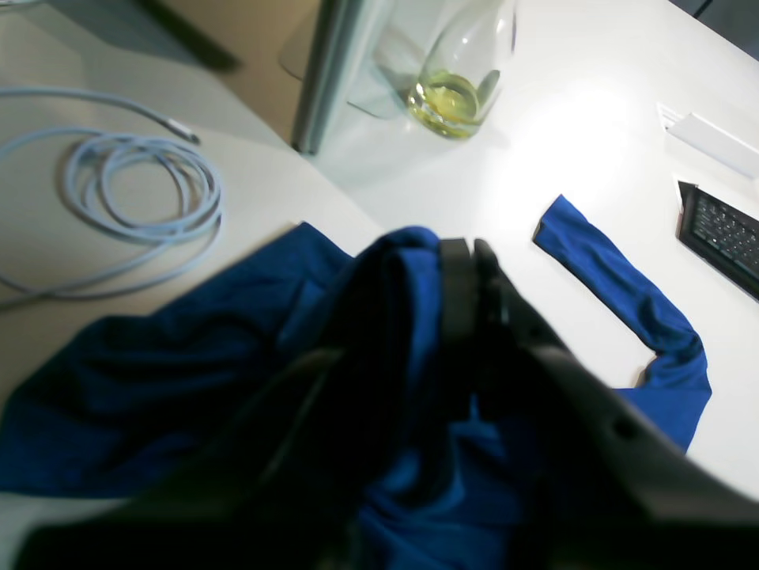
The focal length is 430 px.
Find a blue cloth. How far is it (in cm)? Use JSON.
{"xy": [672, 398], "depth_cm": 44.9}
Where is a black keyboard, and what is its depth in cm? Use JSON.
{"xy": [721, 232], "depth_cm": 65.5}
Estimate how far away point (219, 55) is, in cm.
43.8
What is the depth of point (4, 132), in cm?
31.4
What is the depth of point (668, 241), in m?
0.607
